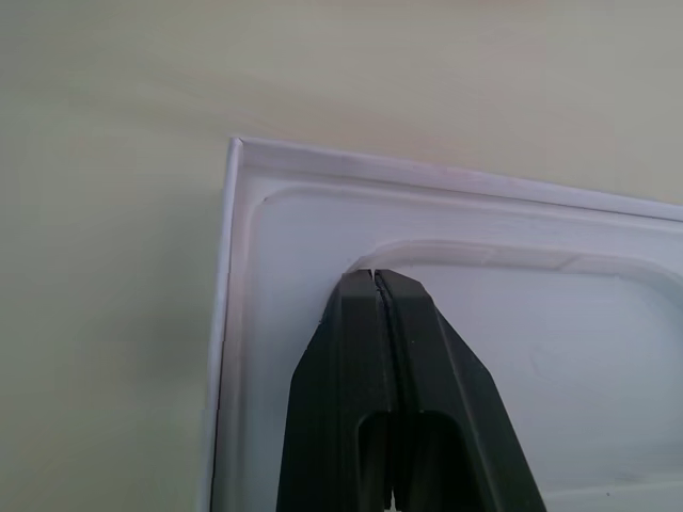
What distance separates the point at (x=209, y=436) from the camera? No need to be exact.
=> The point at (x=209, y=436) sits about 0.07 m away.
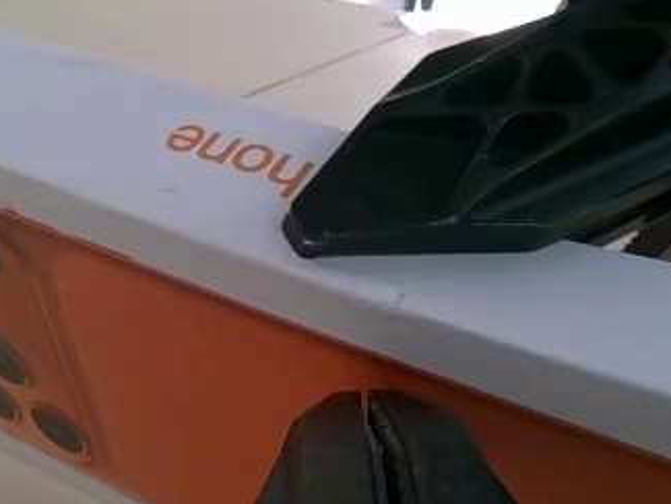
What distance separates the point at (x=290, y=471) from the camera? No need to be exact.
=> The point at (x=290, y=471) sits about 0.07 m away.
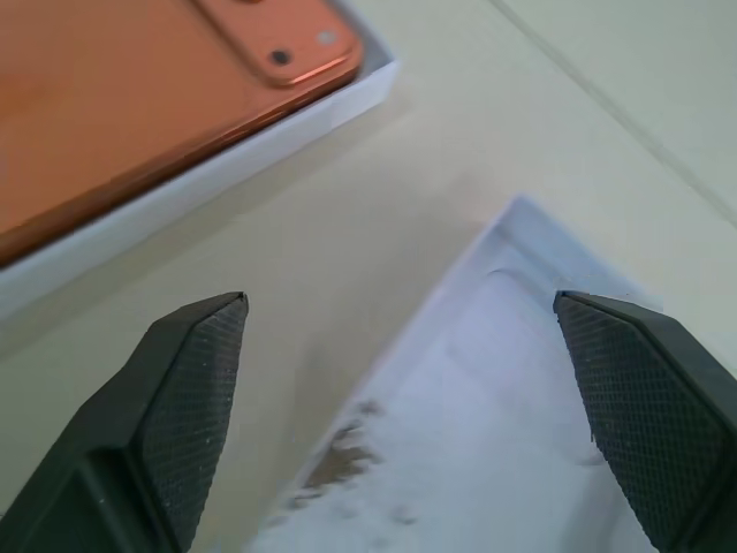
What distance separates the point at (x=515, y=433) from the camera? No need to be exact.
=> The point at (x=515, y=433) sits about 0.15 m away.
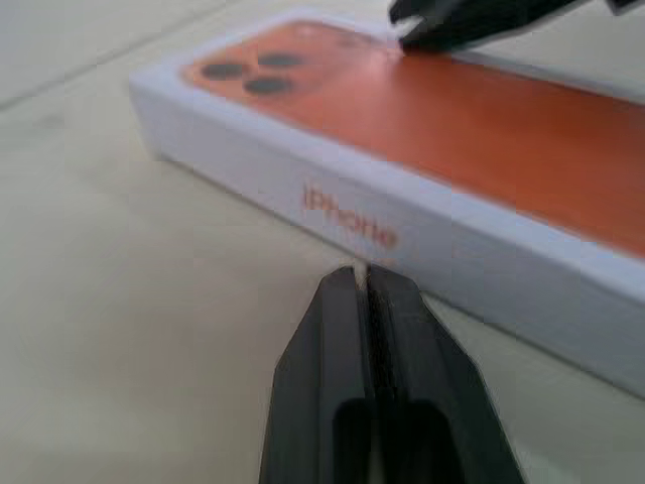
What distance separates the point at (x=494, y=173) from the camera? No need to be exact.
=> The point at (x=494, y=173) sits about 0.10 m away.
